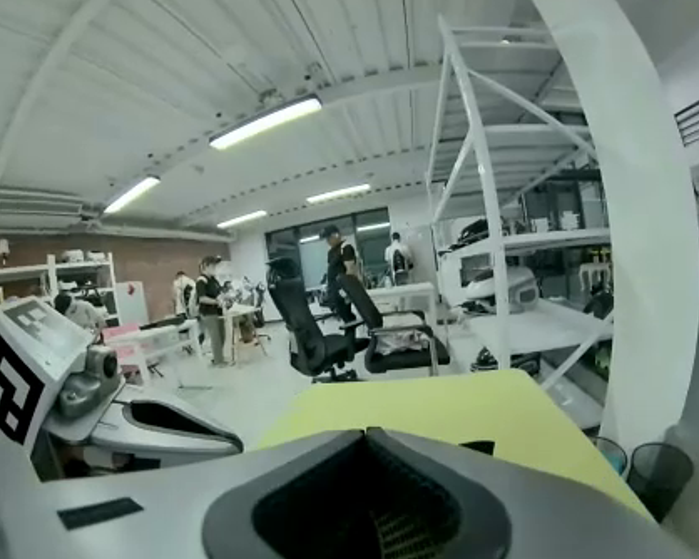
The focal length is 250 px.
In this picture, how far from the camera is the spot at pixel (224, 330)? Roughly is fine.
Estimated at 3.59 m.

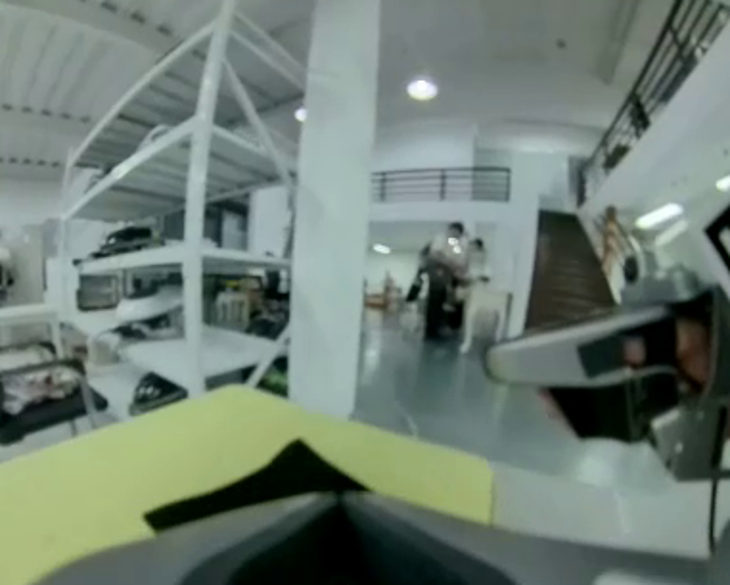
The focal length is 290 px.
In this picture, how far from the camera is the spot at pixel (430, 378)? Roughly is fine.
Estimated at 2.18 m.

